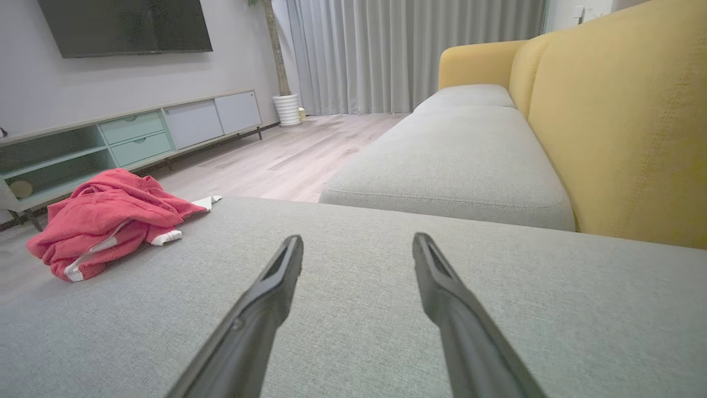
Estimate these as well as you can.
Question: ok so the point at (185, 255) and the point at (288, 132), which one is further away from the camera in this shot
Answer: point at (288, 132)

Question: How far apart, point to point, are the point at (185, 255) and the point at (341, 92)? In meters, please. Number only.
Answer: 3.95

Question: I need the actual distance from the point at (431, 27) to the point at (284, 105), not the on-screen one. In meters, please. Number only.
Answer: 1.97

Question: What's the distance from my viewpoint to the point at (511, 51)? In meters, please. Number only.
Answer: 2.19

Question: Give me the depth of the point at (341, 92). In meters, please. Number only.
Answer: 3.86

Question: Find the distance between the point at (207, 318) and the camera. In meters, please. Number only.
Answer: 0.28

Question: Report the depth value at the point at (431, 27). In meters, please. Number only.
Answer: 3.09

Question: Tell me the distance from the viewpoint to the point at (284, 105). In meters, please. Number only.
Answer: 3.41

